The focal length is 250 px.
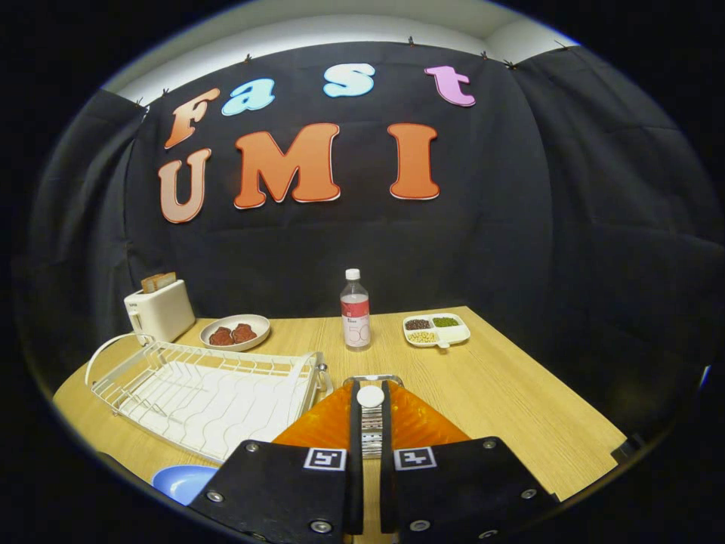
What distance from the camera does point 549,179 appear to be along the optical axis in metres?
0.626

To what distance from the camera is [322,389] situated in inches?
13.76

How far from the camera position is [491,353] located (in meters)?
0.416

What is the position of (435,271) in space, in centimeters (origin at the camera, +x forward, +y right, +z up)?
(73.8, 22.4, 0.2)

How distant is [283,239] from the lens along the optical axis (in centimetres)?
71.5

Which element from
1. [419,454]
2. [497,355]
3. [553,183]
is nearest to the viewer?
[419,454]

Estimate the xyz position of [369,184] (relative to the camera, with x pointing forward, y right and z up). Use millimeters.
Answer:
(676, 19, 290)

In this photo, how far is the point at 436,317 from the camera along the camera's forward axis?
1.946 ft

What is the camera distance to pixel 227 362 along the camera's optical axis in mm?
436

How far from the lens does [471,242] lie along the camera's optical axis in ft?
2.345

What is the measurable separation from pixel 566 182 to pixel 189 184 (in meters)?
1.264

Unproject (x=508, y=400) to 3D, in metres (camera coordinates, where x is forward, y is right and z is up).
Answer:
(0.275, 0.219, -0.220)

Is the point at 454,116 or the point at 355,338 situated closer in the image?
the point at 355,338

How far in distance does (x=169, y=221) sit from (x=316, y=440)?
3.240 ft

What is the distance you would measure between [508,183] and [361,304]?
66.0 centimetres

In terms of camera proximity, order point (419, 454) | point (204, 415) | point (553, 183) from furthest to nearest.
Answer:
point (553, 183) > point (204, 415) > point (419, 454)

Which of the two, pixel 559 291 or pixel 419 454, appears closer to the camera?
pixel 419 454

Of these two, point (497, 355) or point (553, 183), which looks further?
point (553, 183)

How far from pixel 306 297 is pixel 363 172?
465 millimetres

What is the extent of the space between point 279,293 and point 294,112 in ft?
2.241

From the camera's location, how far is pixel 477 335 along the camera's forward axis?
50.3 centimetres

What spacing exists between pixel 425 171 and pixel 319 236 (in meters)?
0.387

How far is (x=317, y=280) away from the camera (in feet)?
2.440
